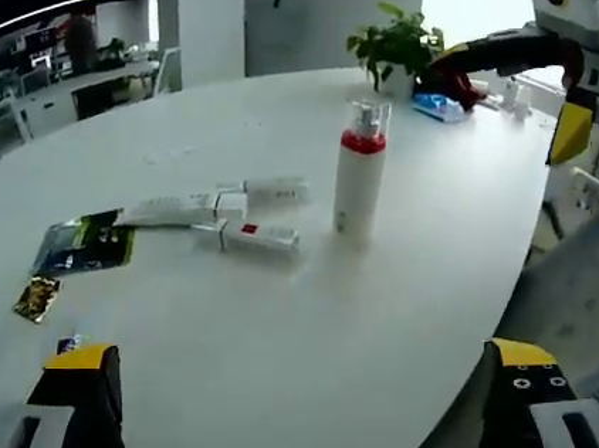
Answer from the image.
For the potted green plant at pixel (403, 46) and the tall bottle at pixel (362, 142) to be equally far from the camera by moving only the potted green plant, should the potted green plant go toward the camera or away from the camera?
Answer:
Toward the camera
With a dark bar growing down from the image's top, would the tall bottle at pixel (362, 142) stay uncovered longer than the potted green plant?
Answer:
Yes
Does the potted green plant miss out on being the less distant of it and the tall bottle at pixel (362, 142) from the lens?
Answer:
Yes
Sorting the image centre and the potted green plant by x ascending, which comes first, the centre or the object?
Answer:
The centre
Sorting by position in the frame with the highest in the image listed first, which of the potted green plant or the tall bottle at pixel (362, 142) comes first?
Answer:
The potted green plant
